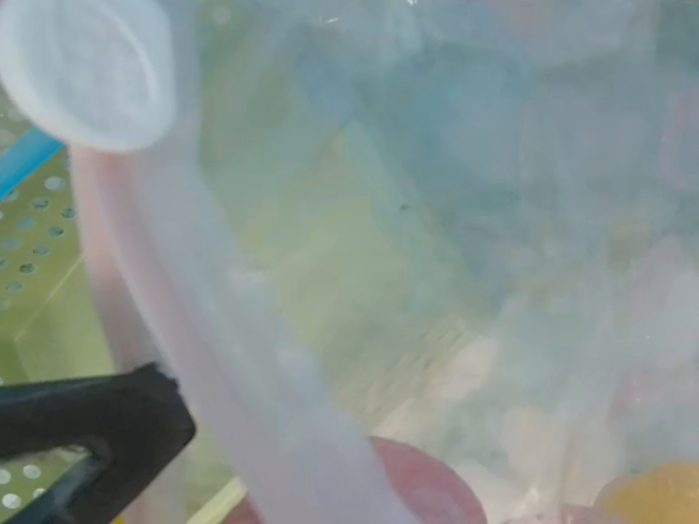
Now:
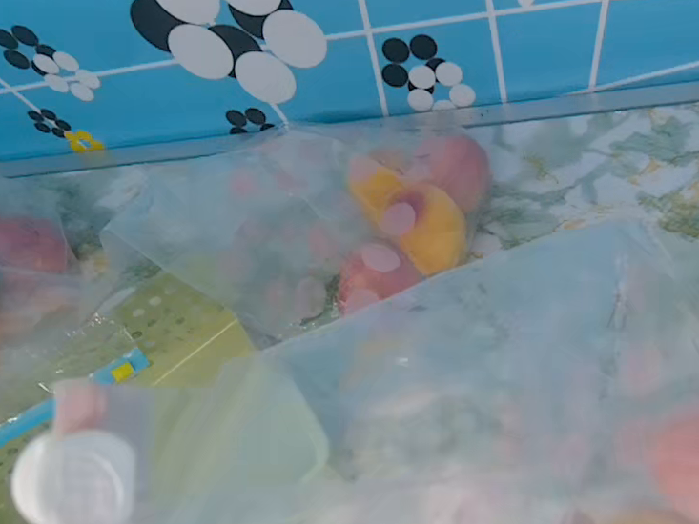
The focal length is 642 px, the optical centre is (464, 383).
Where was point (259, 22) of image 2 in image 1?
out of view
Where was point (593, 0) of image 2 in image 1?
out of view
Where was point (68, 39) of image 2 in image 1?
out of view
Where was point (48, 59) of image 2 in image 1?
out of view
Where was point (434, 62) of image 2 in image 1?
out of view
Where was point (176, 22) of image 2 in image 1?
out of view
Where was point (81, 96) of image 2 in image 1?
out of view
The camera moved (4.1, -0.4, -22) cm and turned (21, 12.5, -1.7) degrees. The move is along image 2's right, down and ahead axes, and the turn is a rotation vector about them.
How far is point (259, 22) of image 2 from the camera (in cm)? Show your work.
Same point in image 1: out of view, so can't triangulate
Depth by eye ~ 55.4 cm
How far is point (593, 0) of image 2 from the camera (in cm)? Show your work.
Same point in image 1: out of view, so can't triangulate
Depth by eye ~ 52.9 cm
